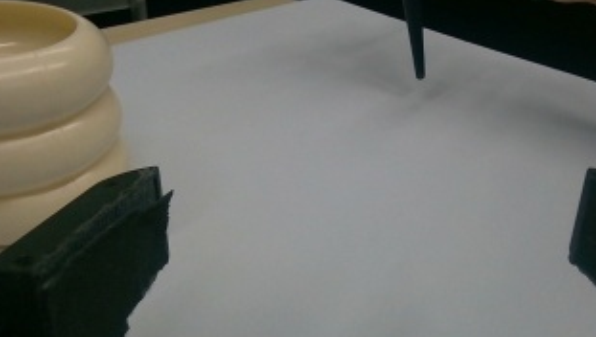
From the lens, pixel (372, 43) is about 20.6 inches away.
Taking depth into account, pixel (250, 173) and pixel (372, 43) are 12.4 inches apart.
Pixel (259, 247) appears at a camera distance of 9.3 inches.
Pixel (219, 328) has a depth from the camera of 7.7 inches.
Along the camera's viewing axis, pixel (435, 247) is 9.8 inches out.
